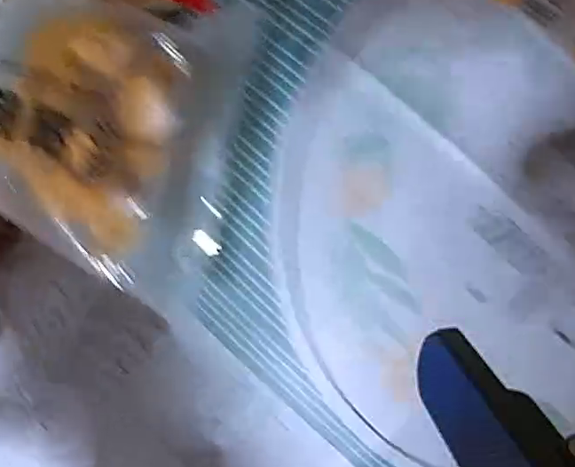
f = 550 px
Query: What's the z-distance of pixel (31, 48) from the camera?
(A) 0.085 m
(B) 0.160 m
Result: B
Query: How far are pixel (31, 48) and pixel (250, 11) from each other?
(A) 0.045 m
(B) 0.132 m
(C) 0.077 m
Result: C
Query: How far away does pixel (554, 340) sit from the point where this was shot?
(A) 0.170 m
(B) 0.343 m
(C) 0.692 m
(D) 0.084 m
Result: A
